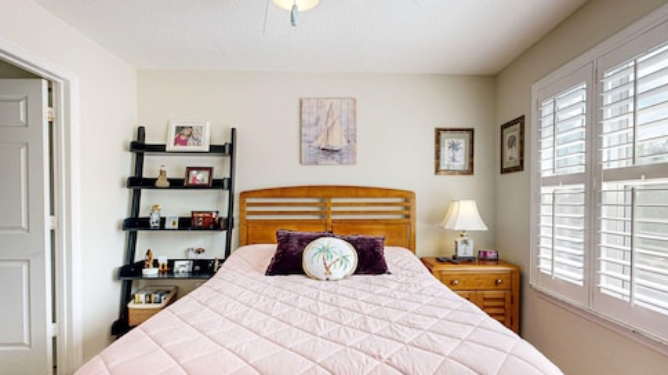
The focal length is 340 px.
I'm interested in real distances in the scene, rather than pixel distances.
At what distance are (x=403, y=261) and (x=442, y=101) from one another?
1609 millimetres

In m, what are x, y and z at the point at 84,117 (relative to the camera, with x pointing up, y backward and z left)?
(0.51, -2.67, 1.84)

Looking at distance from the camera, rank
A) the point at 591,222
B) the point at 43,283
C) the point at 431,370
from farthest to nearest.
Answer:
1. the point at 43,283
2. the point at 591,222
3. the point at 431,370

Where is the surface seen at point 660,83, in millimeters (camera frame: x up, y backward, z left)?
(498, -1614, -1579)

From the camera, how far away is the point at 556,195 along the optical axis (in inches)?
89.9

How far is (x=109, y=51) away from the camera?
9.69 ft

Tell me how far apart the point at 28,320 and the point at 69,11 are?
208 centimetres

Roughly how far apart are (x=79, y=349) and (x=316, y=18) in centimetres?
290

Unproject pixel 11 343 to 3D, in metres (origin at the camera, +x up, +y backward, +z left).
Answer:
(-1.08, -2.38, 2.19)

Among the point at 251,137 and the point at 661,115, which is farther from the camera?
the point at 251,137

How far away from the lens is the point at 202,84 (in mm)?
3290

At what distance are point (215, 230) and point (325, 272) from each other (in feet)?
4.20

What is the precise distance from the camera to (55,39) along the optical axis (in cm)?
244

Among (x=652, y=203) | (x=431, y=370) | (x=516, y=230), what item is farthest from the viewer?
(x=516, y=230)

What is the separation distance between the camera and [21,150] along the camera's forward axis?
2.44 m

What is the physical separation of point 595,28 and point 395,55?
1.36 metres

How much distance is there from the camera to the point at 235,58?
3008 mm

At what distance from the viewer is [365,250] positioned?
2505 millimetres

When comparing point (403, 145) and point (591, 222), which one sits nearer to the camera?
point (591, 222)

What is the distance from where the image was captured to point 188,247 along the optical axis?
3.21 meters

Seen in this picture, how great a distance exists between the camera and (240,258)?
8.89 feet

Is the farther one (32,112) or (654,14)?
(32,112)

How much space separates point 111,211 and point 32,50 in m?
1.24
